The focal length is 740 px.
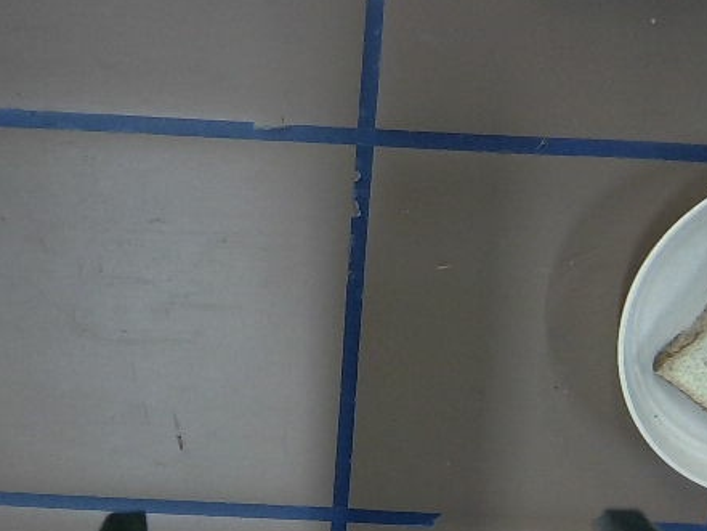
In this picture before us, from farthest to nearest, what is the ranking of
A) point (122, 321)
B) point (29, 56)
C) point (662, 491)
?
point (662, 491) > point (122, 321) > point (29, 56)

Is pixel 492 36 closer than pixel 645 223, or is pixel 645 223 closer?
pixel 492 36

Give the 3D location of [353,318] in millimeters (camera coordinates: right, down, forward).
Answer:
(0, 32, 448)

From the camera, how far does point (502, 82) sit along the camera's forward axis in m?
0.423

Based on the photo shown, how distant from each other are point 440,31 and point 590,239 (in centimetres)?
14.9

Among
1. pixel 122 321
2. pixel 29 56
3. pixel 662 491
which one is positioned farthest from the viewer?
pixel 662 491

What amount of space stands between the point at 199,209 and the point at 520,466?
0.834 ft

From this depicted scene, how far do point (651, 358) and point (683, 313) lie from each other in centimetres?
3.2

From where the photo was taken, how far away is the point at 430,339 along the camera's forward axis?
0.453m

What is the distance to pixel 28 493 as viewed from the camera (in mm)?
461

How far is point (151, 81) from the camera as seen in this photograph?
412 millimetres

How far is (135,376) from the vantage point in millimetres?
448

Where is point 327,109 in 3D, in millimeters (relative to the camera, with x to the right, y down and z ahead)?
(-15, -88, 421)

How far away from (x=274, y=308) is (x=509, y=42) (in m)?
0.202

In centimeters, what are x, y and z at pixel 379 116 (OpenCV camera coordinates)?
(1.4, -8.5, 42.3)

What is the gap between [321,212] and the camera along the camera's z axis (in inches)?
17.04

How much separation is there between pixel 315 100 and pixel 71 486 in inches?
11.19

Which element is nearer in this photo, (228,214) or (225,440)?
(228,214)

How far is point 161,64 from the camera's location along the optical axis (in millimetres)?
410

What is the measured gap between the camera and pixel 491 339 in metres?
0.455

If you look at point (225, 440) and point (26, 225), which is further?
point (225, 440)

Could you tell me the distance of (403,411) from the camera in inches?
18.19

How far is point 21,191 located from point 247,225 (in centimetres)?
13.2
